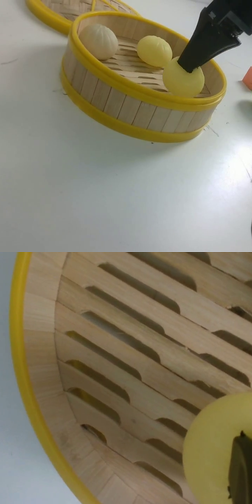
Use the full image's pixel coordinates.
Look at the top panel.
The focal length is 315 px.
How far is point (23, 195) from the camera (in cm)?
26.5
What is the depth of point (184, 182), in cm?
35.8
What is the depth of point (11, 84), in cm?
36.3
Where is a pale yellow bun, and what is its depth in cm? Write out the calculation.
Location: (154, 51)
Edges: (147, 64), (162, 38)
Span in the image = √((162 - 147)² + (64 - 38)²) = 30 px
Physical span ≈ 4.3 cm
Depth = focal length × physical span / span in the image = 315 × 4.3 / 30 = 45.1 cm
